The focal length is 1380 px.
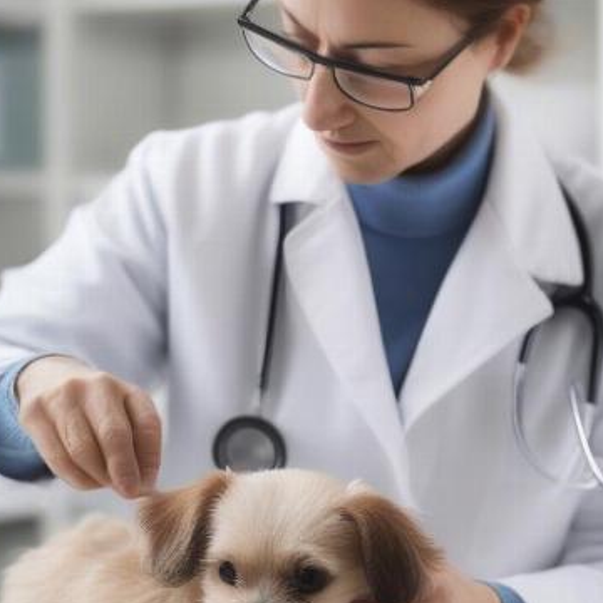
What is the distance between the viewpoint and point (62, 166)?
2743mm

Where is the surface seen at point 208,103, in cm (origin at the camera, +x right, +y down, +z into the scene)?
(-20, -42, 291)

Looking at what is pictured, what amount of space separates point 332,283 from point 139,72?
1.85 m

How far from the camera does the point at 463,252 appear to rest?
3.89 ft

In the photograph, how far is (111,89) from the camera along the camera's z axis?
2.85 metres

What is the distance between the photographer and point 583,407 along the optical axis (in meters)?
1.13

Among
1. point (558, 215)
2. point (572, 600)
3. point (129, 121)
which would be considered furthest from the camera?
point (129, 121)

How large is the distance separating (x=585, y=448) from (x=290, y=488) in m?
0.38

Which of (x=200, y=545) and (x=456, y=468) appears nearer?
(x=200, y=545)

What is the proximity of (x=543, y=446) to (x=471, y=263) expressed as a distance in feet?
0.55

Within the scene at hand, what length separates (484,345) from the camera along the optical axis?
1.13 m

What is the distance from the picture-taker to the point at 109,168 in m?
2.86

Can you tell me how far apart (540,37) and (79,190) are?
5.33 ft

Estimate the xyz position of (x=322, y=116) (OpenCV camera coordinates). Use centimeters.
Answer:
(2, -14, 101)

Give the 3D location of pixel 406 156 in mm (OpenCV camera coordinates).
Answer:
(82, -113, 1070)

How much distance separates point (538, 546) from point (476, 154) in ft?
1.15

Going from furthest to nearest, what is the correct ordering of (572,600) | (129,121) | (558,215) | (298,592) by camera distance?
1. (129,121)
2. (558,215)
3. (572,600)
4. (298,592)

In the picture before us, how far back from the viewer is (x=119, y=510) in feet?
5.17

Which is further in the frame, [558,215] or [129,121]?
[129,121]

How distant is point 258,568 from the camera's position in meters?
0.77

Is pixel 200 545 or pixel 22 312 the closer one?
pixel 200 545

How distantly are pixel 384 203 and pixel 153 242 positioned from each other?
212 millimetres

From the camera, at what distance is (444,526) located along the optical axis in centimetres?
115
